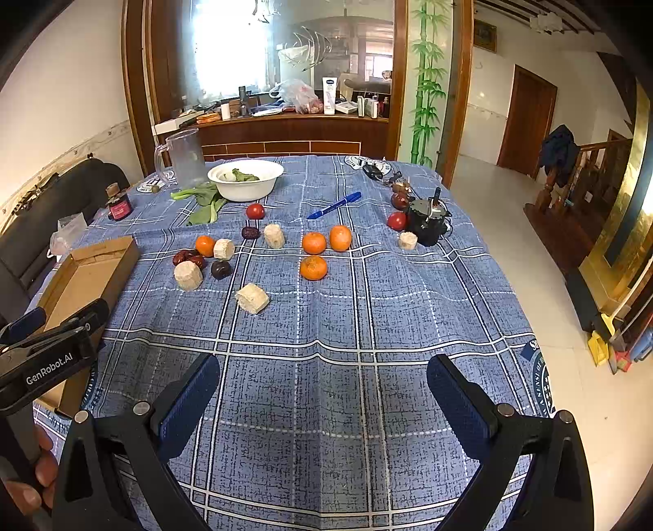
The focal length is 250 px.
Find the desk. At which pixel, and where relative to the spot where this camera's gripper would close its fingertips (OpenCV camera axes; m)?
(367, 319), offset (0.049, 0.005, 0.142)

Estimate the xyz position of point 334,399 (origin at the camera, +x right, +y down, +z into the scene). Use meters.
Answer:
(0.011, 0.105, 0.206)

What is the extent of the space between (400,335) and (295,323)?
114 mm

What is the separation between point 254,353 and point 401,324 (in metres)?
0.160

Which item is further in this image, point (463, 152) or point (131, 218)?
point (463, 152)

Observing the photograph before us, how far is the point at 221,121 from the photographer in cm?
89.5

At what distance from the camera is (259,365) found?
229 millimetres

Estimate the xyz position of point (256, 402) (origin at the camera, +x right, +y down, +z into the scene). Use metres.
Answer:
(-0.059, 0.108, 0.202)

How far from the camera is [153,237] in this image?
1.229 ft

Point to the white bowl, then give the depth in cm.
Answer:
[245, 186], 41.4 cm

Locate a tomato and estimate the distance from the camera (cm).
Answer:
(255,210), 40.3 cm

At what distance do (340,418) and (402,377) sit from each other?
71 millimetres

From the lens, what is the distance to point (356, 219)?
16.44 inches

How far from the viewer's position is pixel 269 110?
903mm

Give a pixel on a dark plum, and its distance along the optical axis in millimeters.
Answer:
[220, 269], 306 millimeters

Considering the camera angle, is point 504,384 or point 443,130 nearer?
point 504,384

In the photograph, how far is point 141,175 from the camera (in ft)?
4.086

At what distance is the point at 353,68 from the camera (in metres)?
0.799

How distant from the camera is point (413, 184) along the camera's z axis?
514 millimetres

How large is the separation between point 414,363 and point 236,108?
1.249 meters
